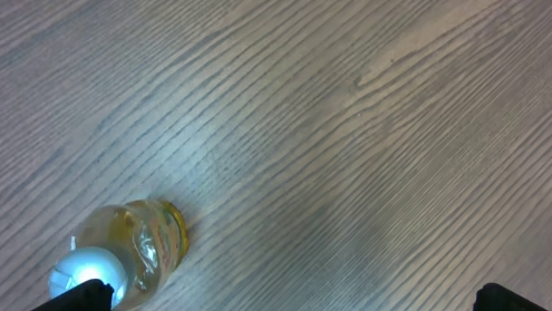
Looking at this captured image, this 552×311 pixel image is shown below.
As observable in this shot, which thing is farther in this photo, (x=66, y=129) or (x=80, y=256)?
(x=66, y=129)

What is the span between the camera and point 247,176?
1.094ft

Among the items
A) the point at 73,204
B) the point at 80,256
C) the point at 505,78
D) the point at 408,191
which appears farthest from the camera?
the point at 505,78

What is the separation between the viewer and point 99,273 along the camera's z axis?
16.0cm

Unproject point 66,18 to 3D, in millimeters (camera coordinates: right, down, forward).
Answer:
(-180, -118, 329)

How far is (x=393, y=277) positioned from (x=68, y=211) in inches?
11.72

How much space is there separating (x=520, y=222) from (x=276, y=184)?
263 millimetres

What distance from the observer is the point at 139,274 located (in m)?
0.190

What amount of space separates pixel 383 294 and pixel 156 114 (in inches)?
10.61

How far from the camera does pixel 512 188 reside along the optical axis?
36.3 centimetres

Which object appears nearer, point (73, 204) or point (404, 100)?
point (73, 204)

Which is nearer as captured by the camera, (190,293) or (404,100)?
(190,293)

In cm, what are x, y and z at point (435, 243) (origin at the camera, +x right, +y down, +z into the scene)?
(16.0, 8.8, 34.8)

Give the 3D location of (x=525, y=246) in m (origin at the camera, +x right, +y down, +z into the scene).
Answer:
(0.264, 0.097, 0.359)

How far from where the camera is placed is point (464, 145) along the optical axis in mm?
361

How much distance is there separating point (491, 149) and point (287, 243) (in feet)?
0.771

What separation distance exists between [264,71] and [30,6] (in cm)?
20.5

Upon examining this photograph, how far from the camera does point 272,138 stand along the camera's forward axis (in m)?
0.339

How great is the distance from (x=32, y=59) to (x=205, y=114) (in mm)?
149

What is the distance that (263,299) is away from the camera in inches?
12.80

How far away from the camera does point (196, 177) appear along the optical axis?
0.328 metres

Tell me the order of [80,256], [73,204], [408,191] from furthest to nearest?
1. [408,191]
2. [73,204]
3. [80,256]

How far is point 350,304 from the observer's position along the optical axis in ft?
1.092
